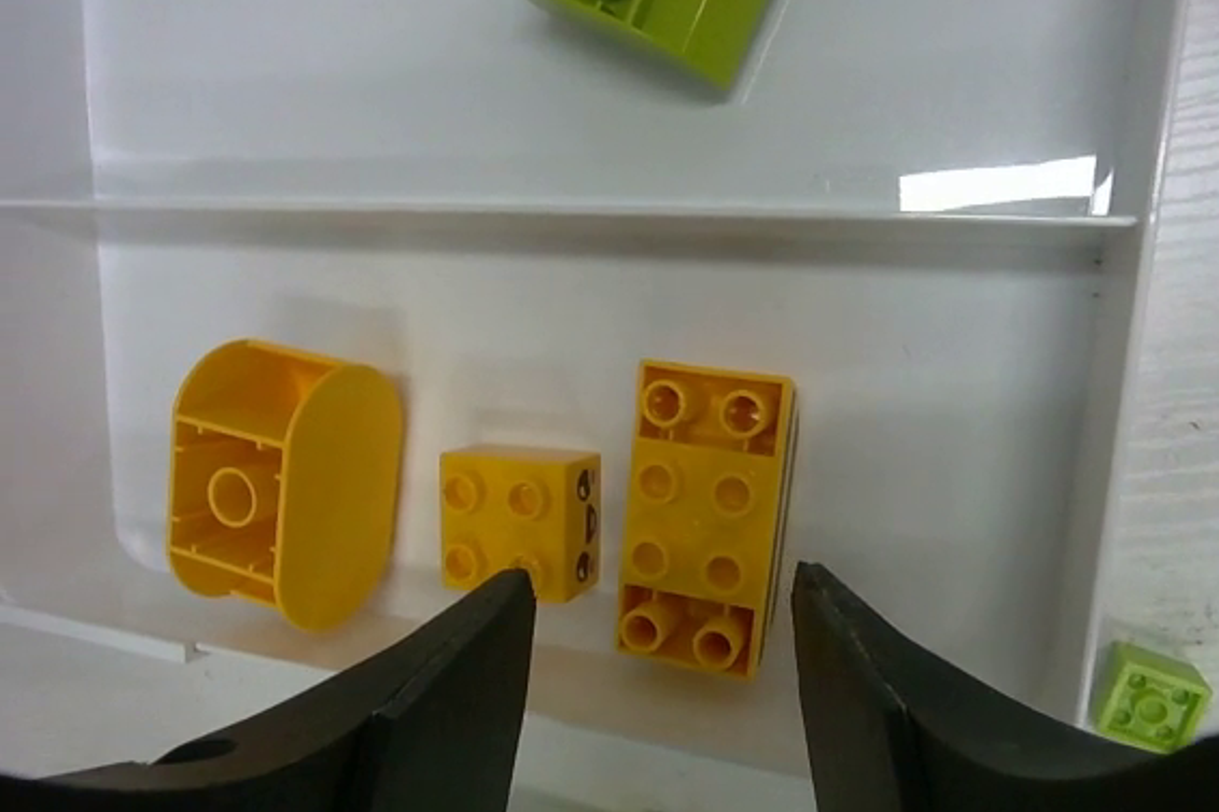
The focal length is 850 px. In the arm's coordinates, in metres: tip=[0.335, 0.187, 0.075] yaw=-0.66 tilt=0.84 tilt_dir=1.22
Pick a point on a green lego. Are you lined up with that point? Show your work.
Green lego: pixel (1153, 696)
Going straight down, the gripper lands at: (707, 559)
Error right in the image: about 0.084 m
Error up in the image: about -0.026 m
Image right, in the arm's axes = (cos(yaw), sin(yaw)) = (cos(-0.66), sin(-0.66)) = (0.790, -0.613)
Image up, in the arm's axes = (-sin(yaw), cos(yaw)) = (0.613, 0.790)
Move = error right * image right + error up * image up = 0.084 * (0.790, -0.613) + (-0.026) * (0.613, 0.790) = (0.050, -0.072) m
New position = tip + move = (0.335, 0.187) + (0.050, -0.072) = (0.385, 0.115) m
Distance to move = sqrt(0.050^2 + (-0.072)^2) = 0.088 m
Lined up (within 0.02 m)? 0.088 >= 0.02, so no
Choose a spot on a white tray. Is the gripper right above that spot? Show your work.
White tray: pixel (349, 156)
Going straight down, the gripper lands at: (707, 559)
Error right in the image: about -0.095 m
Error up in the image: about 0.095 m
Image right, in the arm's axes = (cos(yaw), sin(yaw)) = (cos(-0.66), sin(-0.66)) = (0.790, -0.613)
Image up, in the arm's axes = (-sin(yaw), cos(yaw)) = (0.613, 0.790)
Move = error right * image right + error up * image up = -0.095 * (0.790, -0.613) + 0.095 * (0.613, 0.790) = (-0.017, 0.133) m
New position = tip + move = (0.335, 0.187) + (-0.017, 0.133) = (0.318, 0.320) m
Distance to move = sqrt((-0.017)^2 + 0.133^2) = 0.134 m
Lined up (within 0.02 m)? 0.134 >= 0.02, so no
